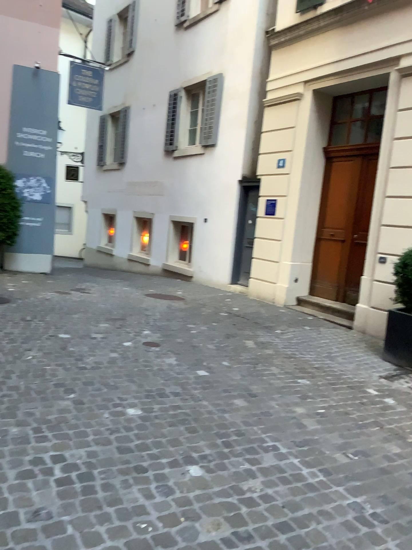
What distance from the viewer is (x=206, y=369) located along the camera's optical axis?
413 cm

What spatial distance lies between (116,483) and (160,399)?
1075 mm

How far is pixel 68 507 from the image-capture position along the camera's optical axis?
1.97 m

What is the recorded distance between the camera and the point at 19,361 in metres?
3.52

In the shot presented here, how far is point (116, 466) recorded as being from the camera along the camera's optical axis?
2.33 metres

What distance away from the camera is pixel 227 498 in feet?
7.31

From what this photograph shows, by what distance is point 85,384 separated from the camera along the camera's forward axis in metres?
3.29

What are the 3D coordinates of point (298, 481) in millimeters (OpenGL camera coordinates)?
(508, -1158, -2494)

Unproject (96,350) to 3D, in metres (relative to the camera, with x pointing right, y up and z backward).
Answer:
(-0.99, -0.74, -4.14)

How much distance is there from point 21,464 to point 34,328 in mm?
2368

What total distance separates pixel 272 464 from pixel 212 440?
1.28 feet

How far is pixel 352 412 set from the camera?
3.62 m

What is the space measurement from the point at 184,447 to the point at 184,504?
1.77 ft

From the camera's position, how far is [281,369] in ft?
14.4

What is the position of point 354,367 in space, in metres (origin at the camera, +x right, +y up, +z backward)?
(1.55, -1.02, -4.75)

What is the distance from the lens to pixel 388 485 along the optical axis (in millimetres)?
2576
